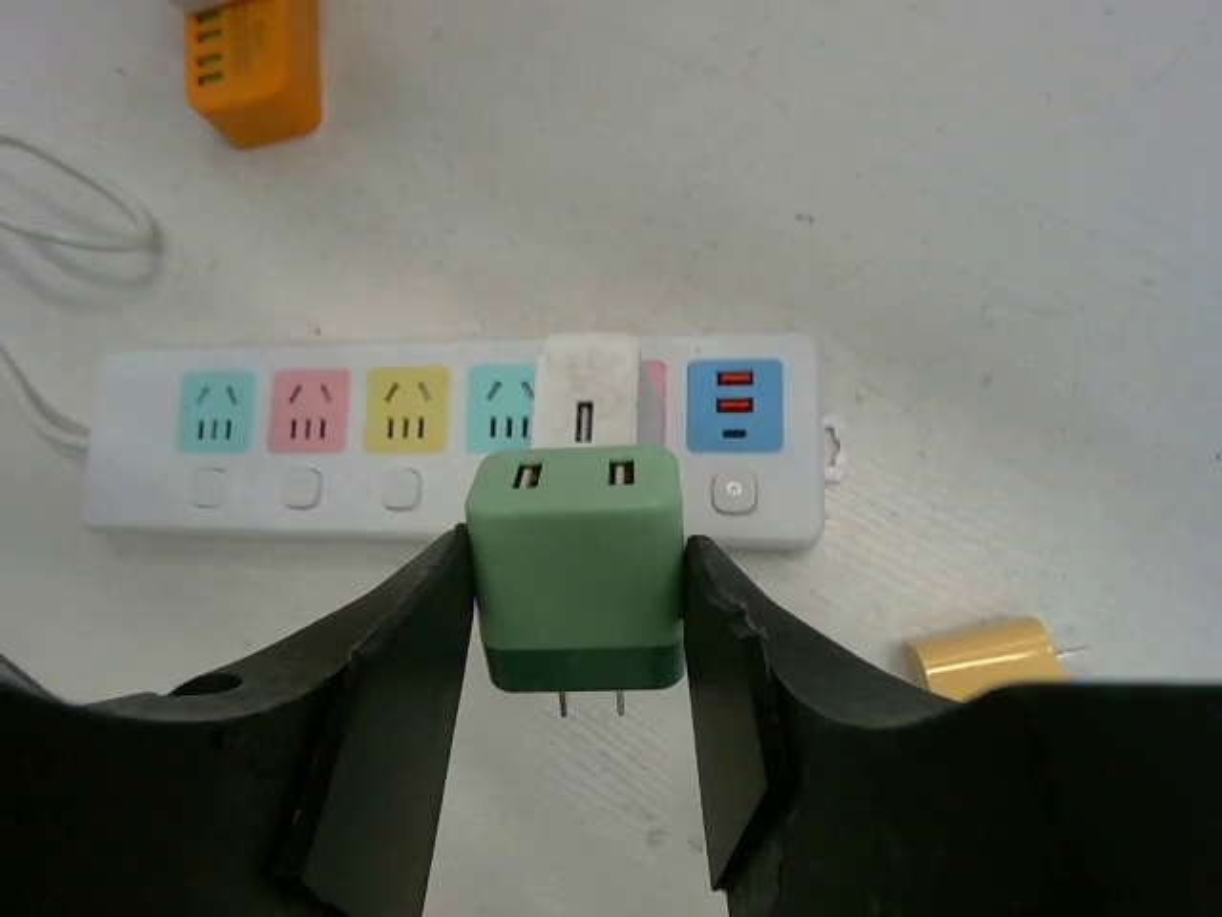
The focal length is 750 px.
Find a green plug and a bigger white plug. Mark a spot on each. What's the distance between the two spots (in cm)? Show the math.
Green plug: at (575, 530), depth ≈ 13.3 cm
Bigger white plug: at (587, 373), depth ≈ 22.2 cm
Offset across the image ≈ 3.9 cm
Depth offset = 22.2 - 13.3 = 8.9 cm
Distance = sqrt(offset across the image^2 + depth offset^2) = sqrt(3.9^2 + 8.9^2) = 9.7 cm
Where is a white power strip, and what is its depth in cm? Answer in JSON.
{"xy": [350, 440], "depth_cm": 29.2}
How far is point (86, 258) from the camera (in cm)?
36.5
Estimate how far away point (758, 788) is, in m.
0.073
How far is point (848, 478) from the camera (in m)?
0.287
